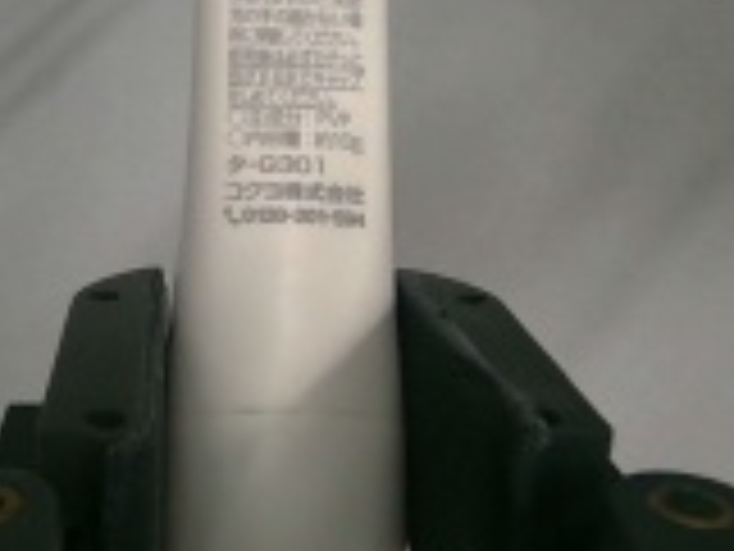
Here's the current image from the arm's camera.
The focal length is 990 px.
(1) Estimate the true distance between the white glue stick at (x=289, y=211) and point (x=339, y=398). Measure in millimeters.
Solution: Roughly 18 millimetres.
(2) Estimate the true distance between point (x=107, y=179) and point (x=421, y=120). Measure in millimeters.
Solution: Roughly 62 millimetres.
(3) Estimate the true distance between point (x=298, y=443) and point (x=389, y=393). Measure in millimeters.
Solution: Roughly 10 millimetres.
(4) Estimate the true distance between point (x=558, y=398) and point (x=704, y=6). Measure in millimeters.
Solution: Roughly 172 millimetres.
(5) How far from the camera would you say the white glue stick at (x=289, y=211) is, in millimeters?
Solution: Roughly 93 millimetres.
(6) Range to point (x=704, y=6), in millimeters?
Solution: Roughly 230 millimetres.
